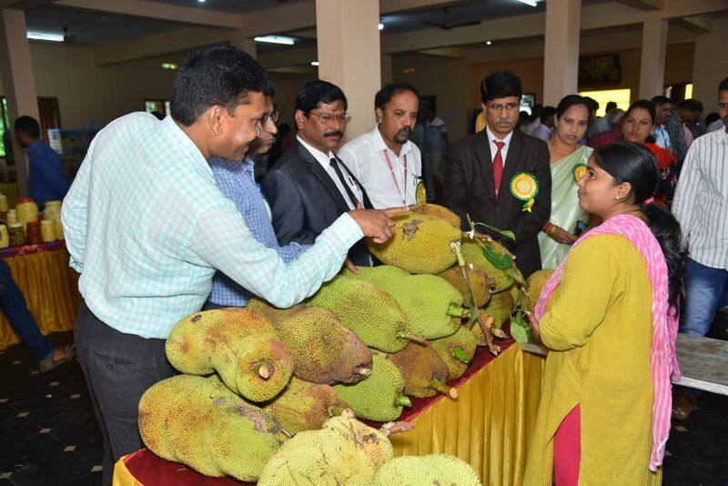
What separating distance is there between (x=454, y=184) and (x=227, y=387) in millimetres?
2067

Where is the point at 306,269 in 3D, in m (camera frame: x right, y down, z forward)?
(-0.15, 0.07, 1.40)

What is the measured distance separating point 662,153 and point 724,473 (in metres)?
2.06

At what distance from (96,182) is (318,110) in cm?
135

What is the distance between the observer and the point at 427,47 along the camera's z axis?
13359mm

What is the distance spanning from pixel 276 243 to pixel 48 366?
324cm

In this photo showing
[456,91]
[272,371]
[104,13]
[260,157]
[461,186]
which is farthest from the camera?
[456,91]

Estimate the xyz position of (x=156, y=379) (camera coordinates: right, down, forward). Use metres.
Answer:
(-0.57, 0.38, 1.51)

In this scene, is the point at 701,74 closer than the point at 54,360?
No

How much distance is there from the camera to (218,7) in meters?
9.53

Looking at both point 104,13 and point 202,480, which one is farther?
point 104,13

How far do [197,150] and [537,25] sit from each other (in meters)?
11.8

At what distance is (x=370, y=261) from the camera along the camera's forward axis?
91.7 inches

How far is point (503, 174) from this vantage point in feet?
9.83

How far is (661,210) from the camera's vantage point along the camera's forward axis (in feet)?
5.82

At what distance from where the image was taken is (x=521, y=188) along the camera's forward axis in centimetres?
288

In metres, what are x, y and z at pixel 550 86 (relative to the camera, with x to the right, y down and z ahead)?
(2.53, -2.13, 7.44)

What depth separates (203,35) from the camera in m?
11.1

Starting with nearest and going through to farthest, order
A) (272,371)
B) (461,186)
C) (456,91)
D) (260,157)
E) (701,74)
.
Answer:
(272,371), (461,186), (260,157), (701,74), (456,91)

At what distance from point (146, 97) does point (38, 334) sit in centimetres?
1271

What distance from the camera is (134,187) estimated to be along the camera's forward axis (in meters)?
1.35

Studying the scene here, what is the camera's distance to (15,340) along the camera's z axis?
4.87 metres
